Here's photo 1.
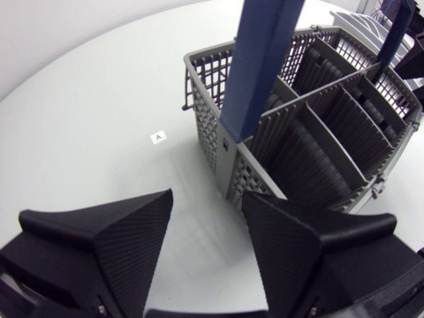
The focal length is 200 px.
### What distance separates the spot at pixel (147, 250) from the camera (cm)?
7.7

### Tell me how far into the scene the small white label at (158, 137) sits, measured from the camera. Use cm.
24.1

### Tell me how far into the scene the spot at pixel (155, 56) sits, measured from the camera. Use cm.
31.6

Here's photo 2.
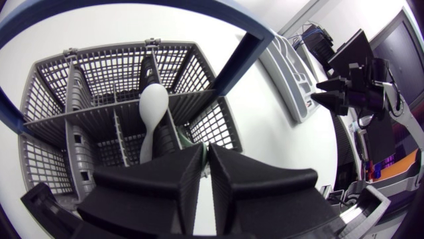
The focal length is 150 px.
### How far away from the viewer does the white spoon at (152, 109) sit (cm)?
12.4

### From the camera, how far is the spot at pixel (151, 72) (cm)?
16.8

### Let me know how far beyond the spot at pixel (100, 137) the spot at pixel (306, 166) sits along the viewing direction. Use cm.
20.2

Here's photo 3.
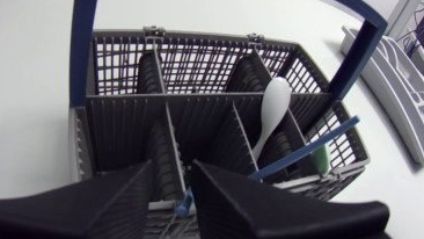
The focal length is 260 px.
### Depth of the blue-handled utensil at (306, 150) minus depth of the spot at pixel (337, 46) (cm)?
-44.7

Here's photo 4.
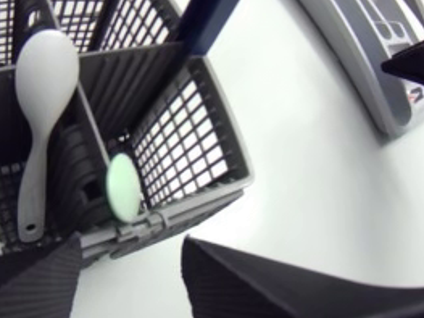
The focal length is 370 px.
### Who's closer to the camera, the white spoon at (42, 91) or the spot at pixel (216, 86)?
white spoon at (42, 91)

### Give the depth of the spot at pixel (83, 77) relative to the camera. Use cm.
15.4

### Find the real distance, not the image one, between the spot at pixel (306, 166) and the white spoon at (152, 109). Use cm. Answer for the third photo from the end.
45.9

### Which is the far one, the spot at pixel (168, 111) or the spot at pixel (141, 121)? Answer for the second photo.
spot at pixel (141, 121)

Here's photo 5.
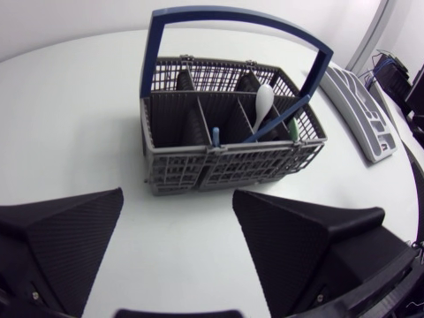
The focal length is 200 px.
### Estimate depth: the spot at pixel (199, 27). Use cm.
58.2

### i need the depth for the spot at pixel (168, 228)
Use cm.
24.1

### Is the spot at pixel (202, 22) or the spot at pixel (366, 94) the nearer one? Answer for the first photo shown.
spot at pixel (366, 94)

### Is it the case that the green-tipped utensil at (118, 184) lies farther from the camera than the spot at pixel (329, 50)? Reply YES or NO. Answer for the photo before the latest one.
NO

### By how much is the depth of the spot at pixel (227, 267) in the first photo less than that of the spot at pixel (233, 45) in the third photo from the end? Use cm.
6.4

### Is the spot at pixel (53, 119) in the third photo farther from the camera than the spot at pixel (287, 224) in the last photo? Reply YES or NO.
YES

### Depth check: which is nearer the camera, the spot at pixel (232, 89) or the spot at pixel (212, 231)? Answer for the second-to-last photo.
spot at pixel (212, 231)

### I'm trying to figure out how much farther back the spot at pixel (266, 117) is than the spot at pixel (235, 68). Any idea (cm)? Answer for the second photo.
23.3

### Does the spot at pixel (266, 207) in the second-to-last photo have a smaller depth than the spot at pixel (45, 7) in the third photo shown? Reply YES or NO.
YES

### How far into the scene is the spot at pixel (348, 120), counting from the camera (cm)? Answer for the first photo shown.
15.8

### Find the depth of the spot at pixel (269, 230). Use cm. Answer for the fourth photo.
30.5

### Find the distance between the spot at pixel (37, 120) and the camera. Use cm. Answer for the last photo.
25.7

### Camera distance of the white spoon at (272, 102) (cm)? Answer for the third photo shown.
19.7

